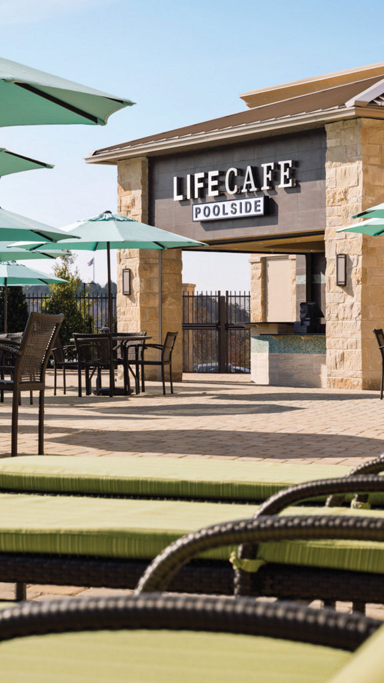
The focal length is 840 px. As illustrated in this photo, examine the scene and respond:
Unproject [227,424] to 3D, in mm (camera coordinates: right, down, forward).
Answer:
(398, 925, 9367)

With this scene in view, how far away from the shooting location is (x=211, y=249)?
1870 cm

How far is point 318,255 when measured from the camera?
21328 mm

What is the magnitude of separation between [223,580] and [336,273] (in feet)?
43.7

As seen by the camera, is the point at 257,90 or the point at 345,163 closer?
the point at 345,163

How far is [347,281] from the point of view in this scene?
14969mm

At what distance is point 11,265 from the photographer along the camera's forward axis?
1536 cm

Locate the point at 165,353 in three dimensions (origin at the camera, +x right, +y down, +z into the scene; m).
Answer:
(-0.54, 0.24, 17.39)

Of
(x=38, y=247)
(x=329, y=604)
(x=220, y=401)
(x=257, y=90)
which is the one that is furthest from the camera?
(x=257, y=90)

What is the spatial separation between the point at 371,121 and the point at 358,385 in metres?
4.63

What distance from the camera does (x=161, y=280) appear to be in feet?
59.5

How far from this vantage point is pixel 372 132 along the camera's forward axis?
48.0 ft

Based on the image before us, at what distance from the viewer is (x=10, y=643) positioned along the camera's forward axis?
5.41ft

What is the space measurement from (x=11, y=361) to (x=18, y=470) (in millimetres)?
9768

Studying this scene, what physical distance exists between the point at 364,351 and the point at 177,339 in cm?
455

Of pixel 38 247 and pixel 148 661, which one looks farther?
pixel 38 247

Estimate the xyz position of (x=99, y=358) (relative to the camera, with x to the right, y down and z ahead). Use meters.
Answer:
(-1.46, 0.27, 13.16)

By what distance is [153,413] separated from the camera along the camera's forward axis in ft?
35.2

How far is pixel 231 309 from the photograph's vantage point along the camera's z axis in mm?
22984

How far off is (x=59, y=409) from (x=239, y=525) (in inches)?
390

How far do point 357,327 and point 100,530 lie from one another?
12.9 meters

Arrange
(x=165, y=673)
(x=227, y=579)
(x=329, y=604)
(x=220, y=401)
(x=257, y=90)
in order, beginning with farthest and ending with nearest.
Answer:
(x=257, y=90), (x=220, y=401), (x=329, y=604), (x=227, y=579), (x=165, y=673)

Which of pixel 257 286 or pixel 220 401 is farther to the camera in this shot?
pixel 257 286
